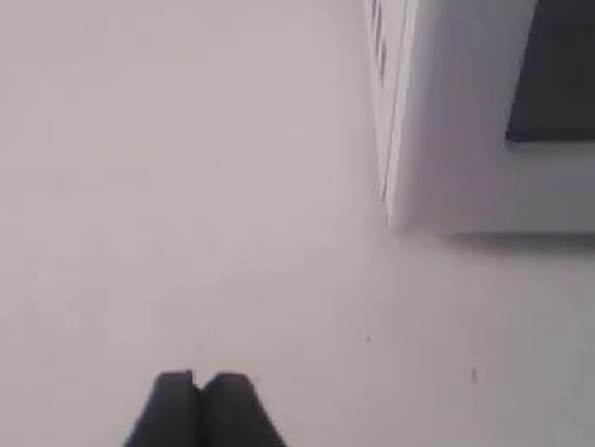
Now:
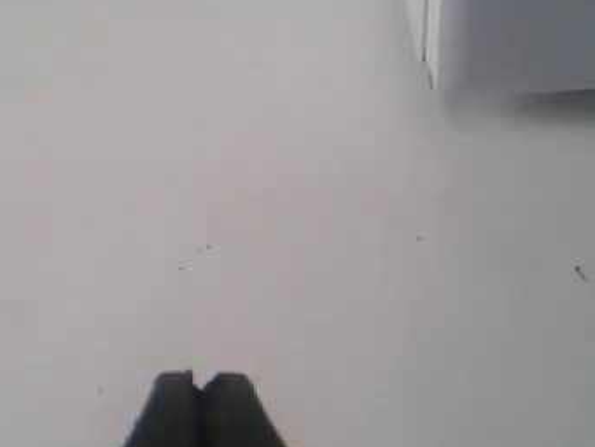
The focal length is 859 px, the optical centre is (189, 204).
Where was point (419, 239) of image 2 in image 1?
[367, 345]
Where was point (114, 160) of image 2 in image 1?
[150, 260]
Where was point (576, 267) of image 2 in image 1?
[471, 375]
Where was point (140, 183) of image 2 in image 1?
[170, 282]
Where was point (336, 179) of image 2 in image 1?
[313, 291]
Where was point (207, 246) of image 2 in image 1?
[218, 338]
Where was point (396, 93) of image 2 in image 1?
[361, 222]
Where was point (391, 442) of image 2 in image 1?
out of view
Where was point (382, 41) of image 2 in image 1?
[354, 173]
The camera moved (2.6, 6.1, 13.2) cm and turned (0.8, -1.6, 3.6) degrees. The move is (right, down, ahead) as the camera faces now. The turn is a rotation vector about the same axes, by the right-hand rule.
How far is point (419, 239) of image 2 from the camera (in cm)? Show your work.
In image 1: (367, 345)
Lens distortion: small
Without the rotation = (367, 345) rotated by (-0.8, 1.6, -3.6) degrees = (402, 346)
Shift in y = 346 - 239 = 107 px
Pixels from centre = 346 - 204 = 142 px
Depth = (focal length × move down - pixels from centre × move ahead) / shift = (859 × 6.1 - 142 × 13.2) / 107 = (5239.9 - 1874.4) / 107 = 3365.5 / 107 = 31.5 cm
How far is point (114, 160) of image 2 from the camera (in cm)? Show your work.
In image 1: (150, 260)
Lens distortion: small
Without the rotation = (150, 260) rotated by (-0.8, 1.6, -3.6) degrees = (178, 274)
Shift in y = 274 - 160 = 114 px
Pixels from centre = 274 - 204 = 70 px
Depth = (focal length × move down - pixels from centre × move ahead) / shift = (859 × 6.1 - 70 × 13.2) / 114 = (5239.9 - 924) / 114 = 4315.9 / 114 = 37.9 cm
